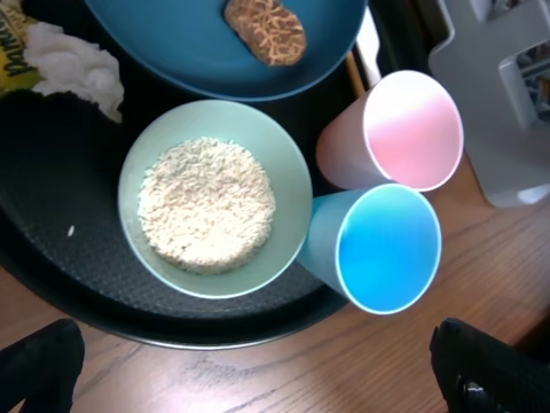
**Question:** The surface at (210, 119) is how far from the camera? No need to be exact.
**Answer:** The surface at (210, 119) sits about 24 centimetres away.

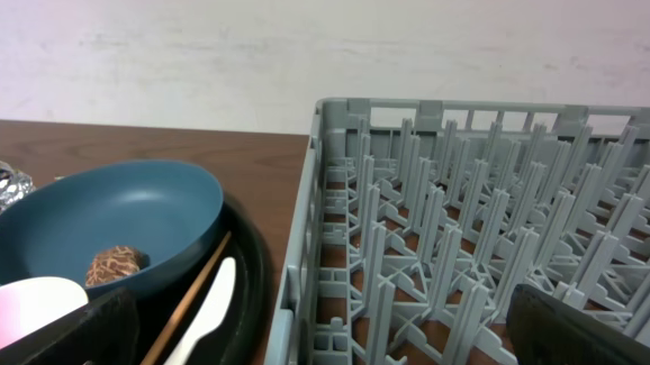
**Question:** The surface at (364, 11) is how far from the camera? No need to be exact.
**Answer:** The surface at (364, 11) sits about 53 centimetres away.

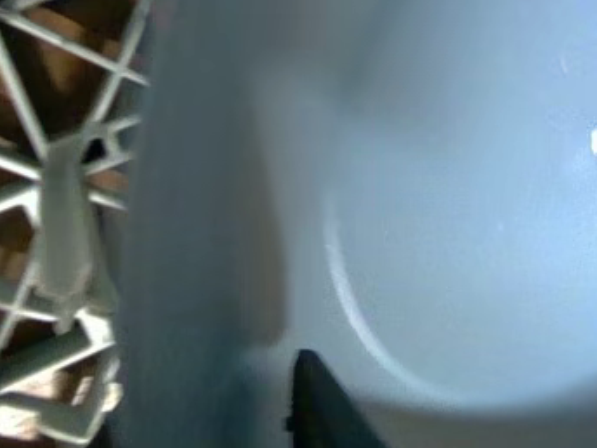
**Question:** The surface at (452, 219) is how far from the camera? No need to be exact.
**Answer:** The surface at (452, 219) sits about 15 centimetres away.

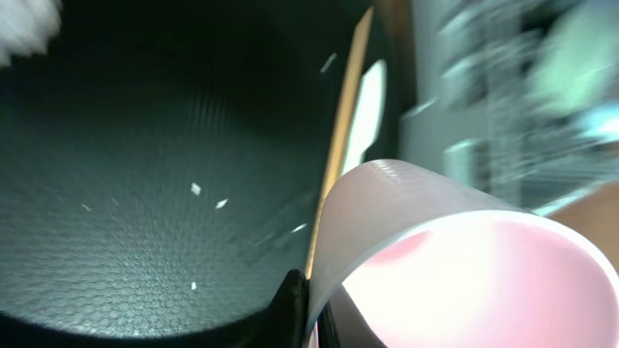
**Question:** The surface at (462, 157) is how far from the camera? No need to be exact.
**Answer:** The surface at (462, 157) sits about 29 centimetres away.

